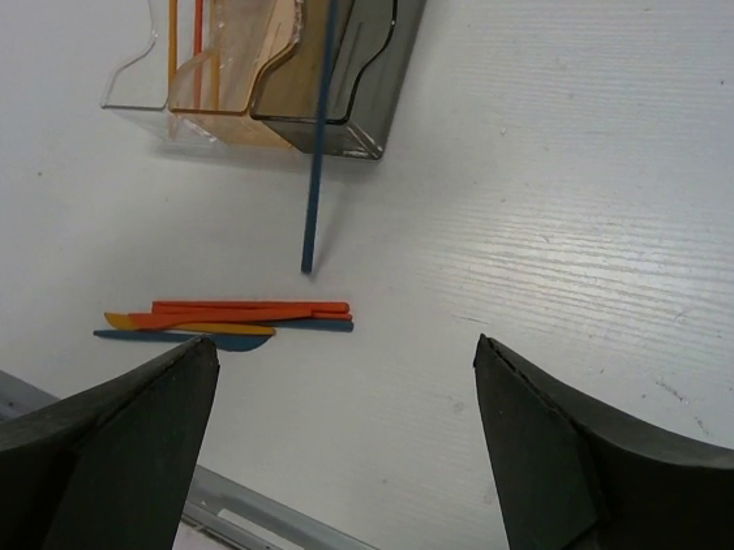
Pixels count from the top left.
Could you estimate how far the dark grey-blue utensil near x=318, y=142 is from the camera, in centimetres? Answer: 36.7
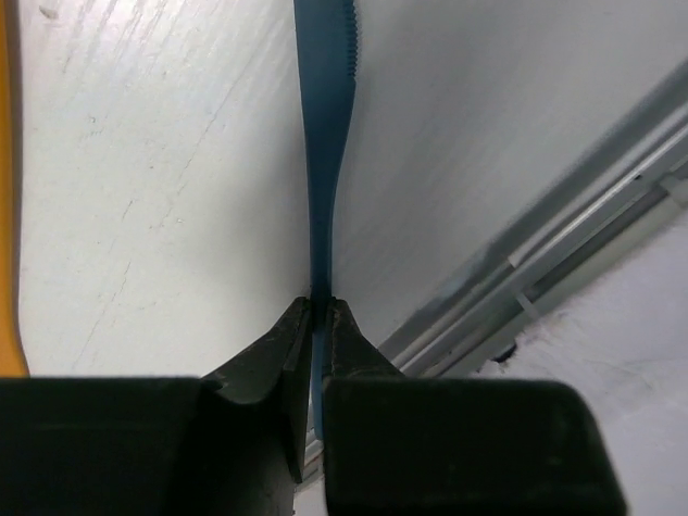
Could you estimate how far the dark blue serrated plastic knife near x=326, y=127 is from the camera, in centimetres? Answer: 11.1
